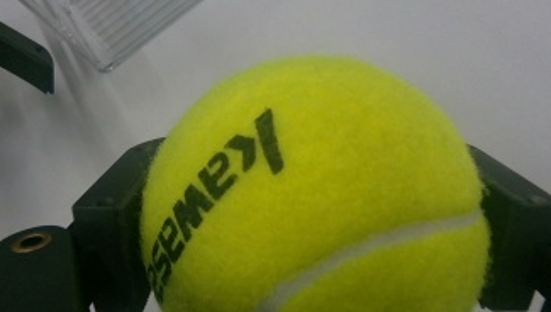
Seen from the camera, of pixel (187, 156) and pixel (17, 224) the further one is pixel (17, 224).
Comparing pixel (9, 300) with pixel (9, 156), the object at greater depth is pixel (9, 156).
In this photo, of pixel (17, 185) and pixel (514, 112), the more distant one is pixel (17, 185).
